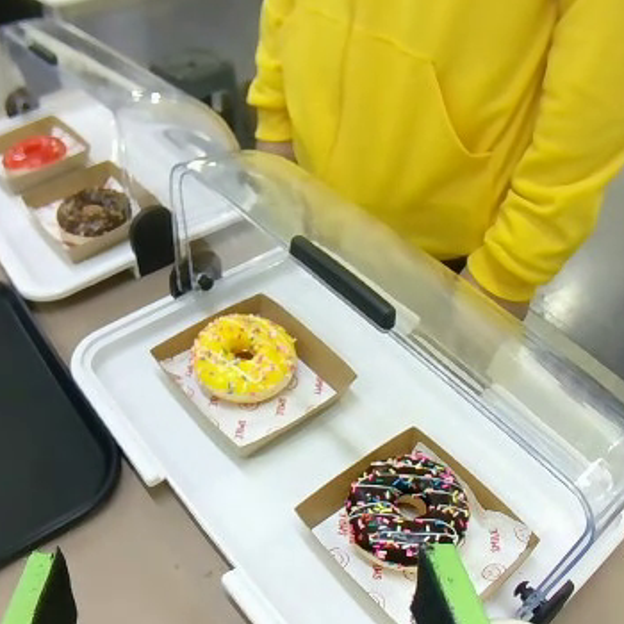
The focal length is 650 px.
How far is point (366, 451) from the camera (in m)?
0.542
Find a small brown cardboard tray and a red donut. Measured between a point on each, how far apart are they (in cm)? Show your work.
Small brown cardboard tray: at (250, 426), depth ≈ 55.6 cm
Red donut: at (40, 150), depth ≈ 87.9 cm
Difference in the image plane ≈ 49.0 cm
Depth difference = 87.9 - 55.6 = 32.3 cm
Distance = √(difference in the image plane² + depth difference²) = √(49.0² + 32.3²) = 58.7 cm
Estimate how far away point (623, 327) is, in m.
1.737
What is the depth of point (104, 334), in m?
0.635
